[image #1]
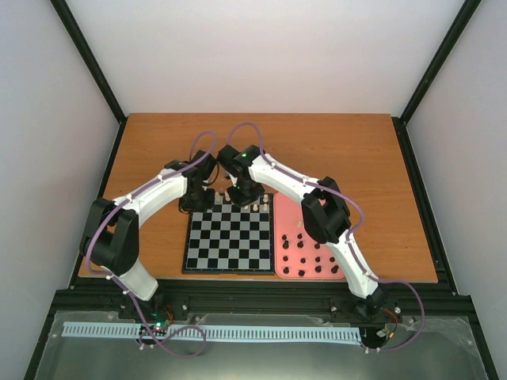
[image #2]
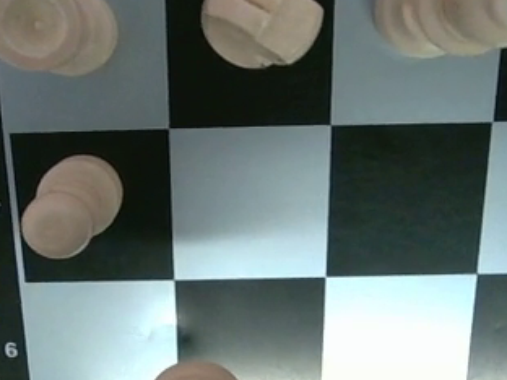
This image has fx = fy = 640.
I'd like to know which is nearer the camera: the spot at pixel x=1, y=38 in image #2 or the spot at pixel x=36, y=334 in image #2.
The spot at pixel x=1, y=38 in image #2 is nearer.
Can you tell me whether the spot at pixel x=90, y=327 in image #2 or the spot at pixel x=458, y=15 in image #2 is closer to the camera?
The spot at pixel x=458, y=15 in image #2 is in front.
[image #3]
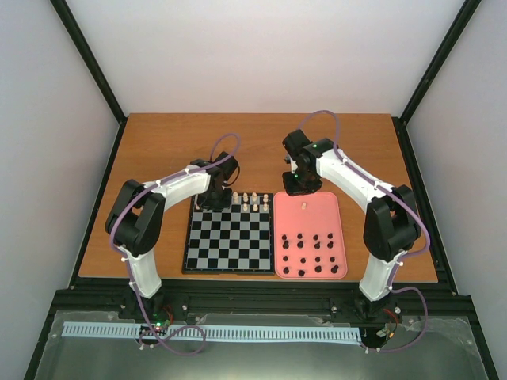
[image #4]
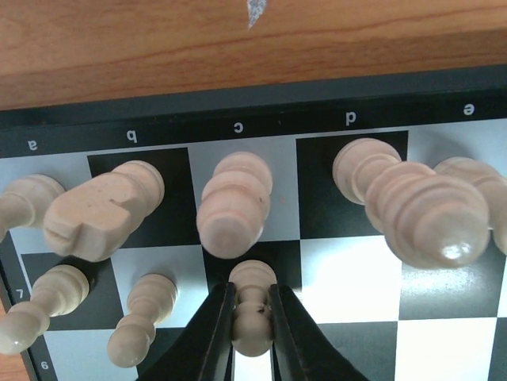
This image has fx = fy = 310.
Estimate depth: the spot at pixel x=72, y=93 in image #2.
I'd estimate 121 millimetres.
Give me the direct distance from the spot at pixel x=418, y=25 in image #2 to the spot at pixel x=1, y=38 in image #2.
About 67 millimetres, straight-line.
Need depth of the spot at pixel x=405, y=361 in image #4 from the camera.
It's about 107 millimetres away.
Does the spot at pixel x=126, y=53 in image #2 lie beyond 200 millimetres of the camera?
No.
